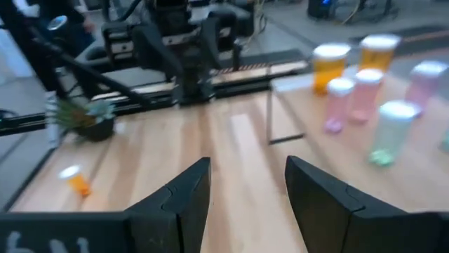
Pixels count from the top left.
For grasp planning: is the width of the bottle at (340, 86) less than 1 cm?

No

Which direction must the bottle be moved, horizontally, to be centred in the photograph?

Left

